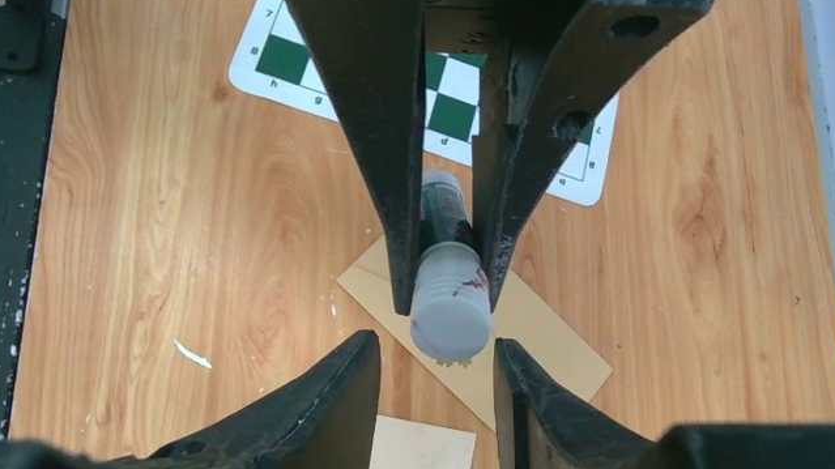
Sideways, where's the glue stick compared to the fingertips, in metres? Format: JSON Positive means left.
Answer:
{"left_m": -0.005}
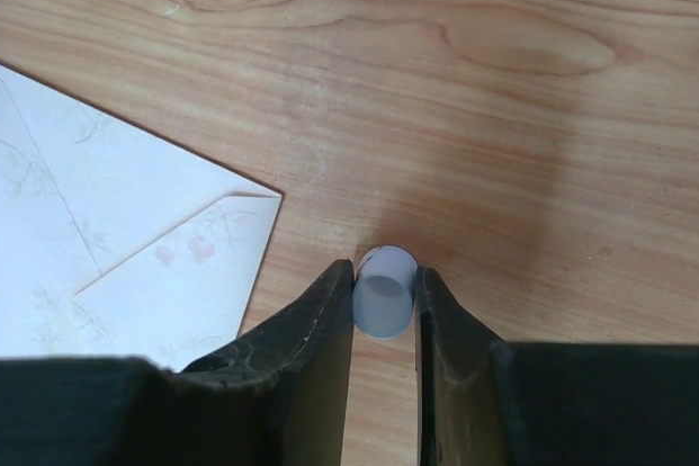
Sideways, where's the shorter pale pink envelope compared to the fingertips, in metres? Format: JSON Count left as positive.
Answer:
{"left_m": 0.095}
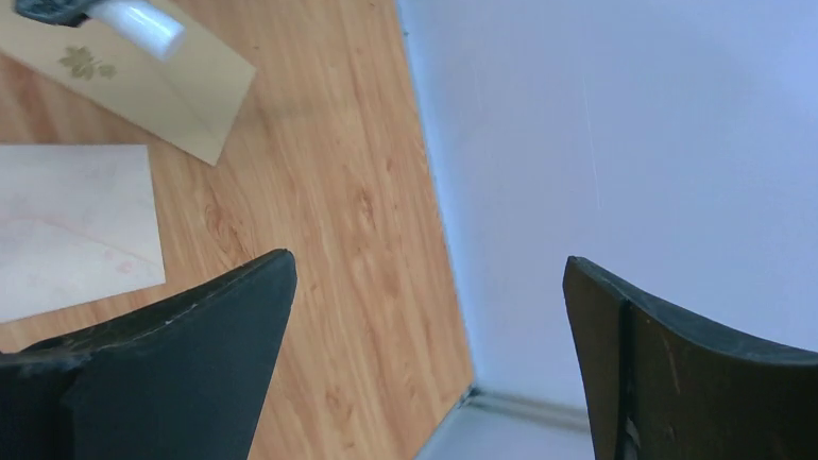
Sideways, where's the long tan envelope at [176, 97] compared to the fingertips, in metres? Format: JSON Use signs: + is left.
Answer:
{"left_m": 0.222}
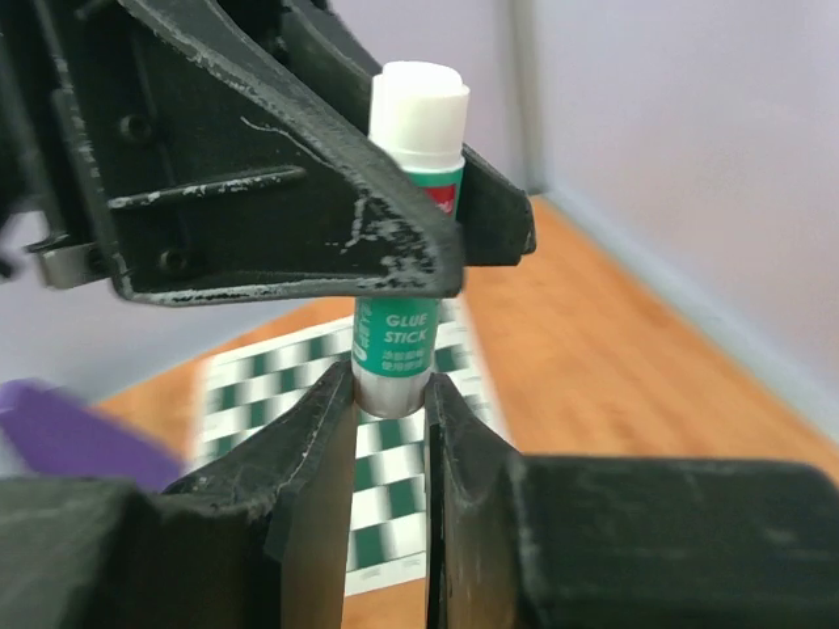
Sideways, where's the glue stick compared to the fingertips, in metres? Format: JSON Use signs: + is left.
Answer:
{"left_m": -0.007}
